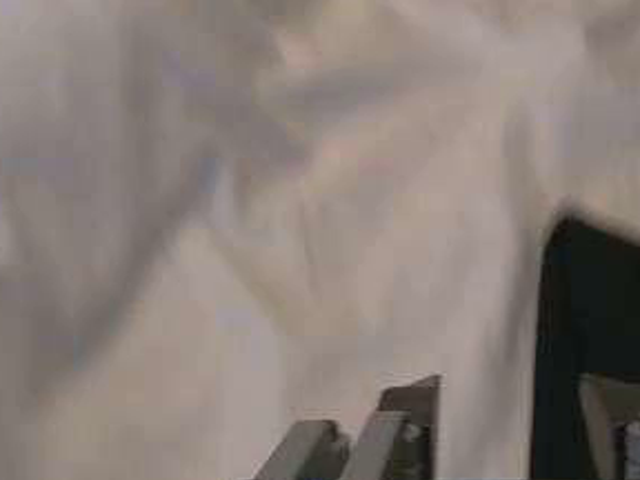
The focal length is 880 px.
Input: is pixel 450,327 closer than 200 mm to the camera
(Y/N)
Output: N
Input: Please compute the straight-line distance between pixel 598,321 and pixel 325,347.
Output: 122 mm
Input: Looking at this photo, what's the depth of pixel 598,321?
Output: 359 mm
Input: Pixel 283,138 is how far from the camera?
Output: 385 mm
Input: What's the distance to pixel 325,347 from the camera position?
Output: 315 mm
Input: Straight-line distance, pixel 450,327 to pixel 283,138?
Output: 112 mm
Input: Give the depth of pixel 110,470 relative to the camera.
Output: 269 mm
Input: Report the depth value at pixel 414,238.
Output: 366 mm
